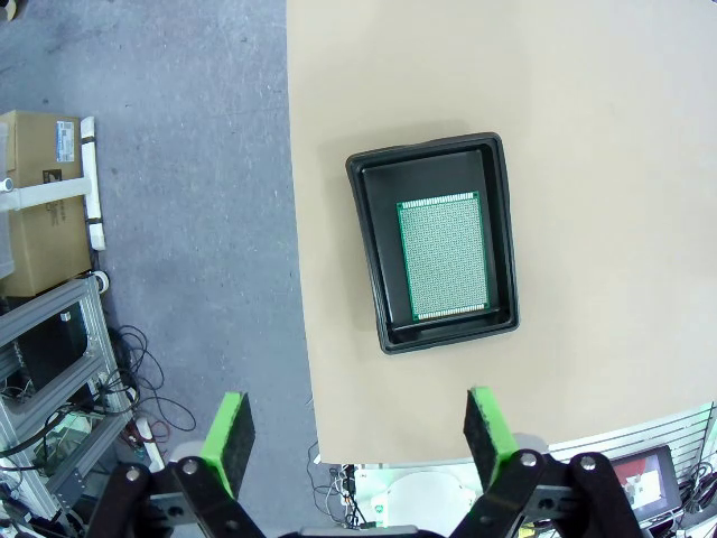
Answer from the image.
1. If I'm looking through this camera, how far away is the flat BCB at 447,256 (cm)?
Maybe 38.6 cm.
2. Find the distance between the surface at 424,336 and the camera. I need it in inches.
It's roughly 15.3 in from the lens.
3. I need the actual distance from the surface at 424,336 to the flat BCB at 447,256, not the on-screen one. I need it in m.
Somewhere around 0.082 m.
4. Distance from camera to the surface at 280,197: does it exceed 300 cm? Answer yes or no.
No.
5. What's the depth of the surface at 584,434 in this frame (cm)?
44.9 cm.
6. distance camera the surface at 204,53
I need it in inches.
Estimated at 44.1 in.
